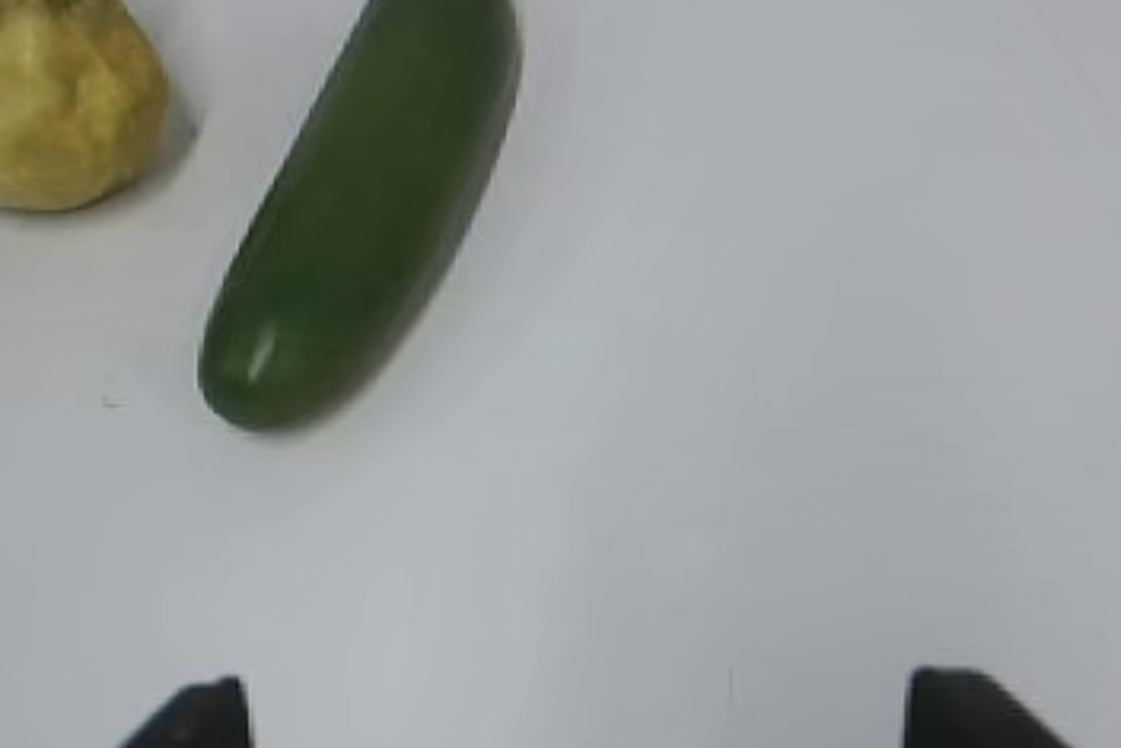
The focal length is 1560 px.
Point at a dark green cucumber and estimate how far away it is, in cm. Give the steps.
Position in the image: (377, 189)
Edges: (293, 149), (457, 235)
Apparent span = √((457 - 293)² + (235 - 149)²) = 185 px
True span ≈ 4.9 cm
Depth = focal length × true span / apparent span = 1560 × 4.9 / 185 = 41.3 cm
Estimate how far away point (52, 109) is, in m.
0.404
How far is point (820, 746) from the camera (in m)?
0.351
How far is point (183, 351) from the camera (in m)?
0.417
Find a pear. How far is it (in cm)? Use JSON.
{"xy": [30, 71], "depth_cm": 40.0}
